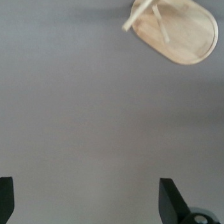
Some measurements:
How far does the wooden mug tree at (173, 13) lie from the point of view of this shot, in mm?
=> 574 mm from the camera.
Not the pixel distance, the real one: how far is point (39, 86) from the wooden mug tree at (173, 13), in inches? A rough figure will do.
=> About 15 in, straight-line.
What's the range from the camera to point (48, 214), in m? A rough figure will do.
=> Around 0.73 m.
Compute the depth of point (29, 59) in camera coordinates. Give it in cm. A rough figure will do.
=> 62 cm, roughly.
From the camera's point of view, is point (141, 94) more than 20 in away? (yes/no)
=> Yes.
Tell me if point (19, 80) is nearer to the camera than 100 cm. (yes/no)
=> Yes.
